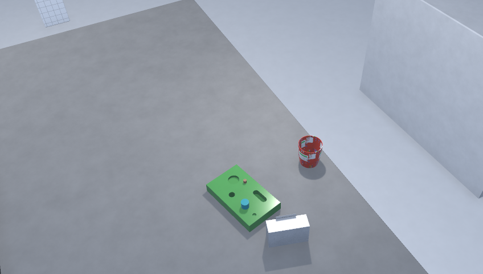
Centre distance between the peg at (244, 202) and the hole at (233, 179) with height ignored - 86 mm
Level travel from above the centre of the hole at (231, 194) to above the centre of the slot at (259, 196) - 68 mm
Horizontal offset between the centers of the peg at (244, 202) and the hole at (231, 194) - 48 mm
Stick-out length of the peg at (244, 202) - 17 mm
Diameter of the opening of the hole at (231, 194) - 15 mm
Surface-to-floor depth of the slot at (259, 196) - 15 mm
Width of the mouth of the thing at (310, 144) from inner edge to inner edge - 59 mm
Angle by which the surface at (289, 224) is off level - 0 degrees
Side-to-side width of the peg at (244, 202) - 19 mm
